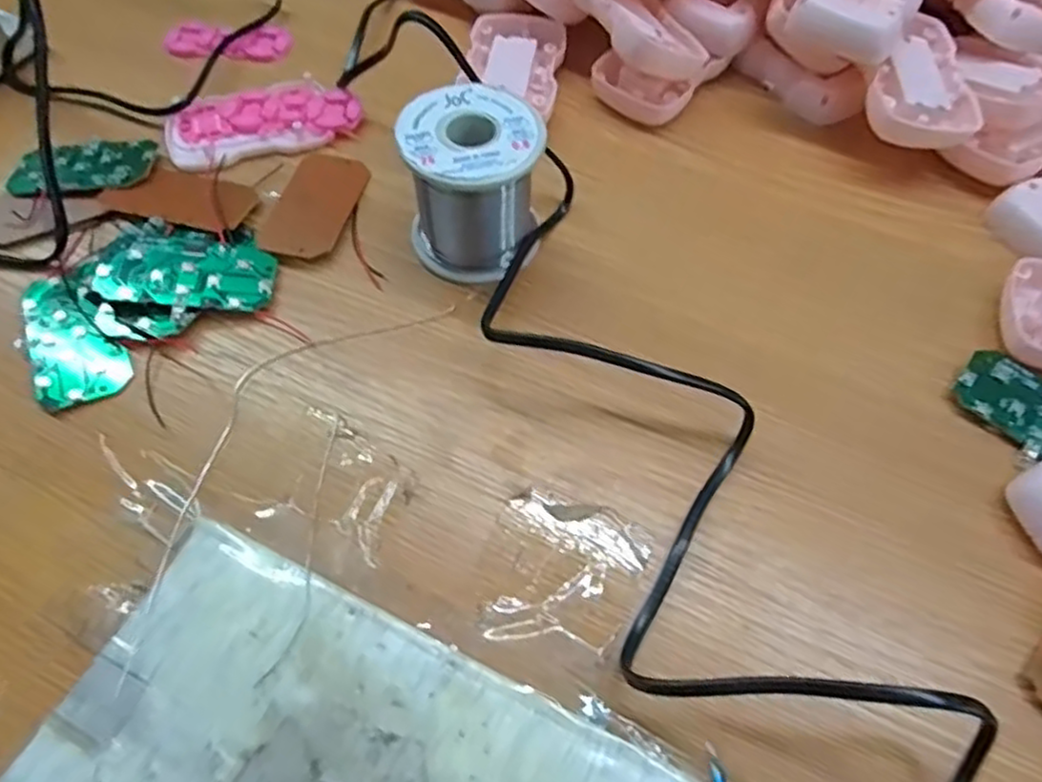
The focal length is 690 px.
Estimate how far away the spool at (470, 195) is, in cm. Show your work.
Edges: (470, 82), (470, 284)
True size ≈ 9.3 cm
Size in pixels = 284 - 82 = 202 px
Distance from the camera = focal length · true size / size in pixels = 690 · 9.3 / 202 = 31.8 cm
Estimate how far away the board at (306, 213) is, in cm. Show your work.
Edges: (339, 156), (284, 257)
True size ≈ 5.8 cm
Size in pixels = √((339 - 284)² + (257 - 156)²) = 115 px
Distance from the camera = focal length · true size / size in pixels = 690 · 5.8 / 115 = 34.8 cm
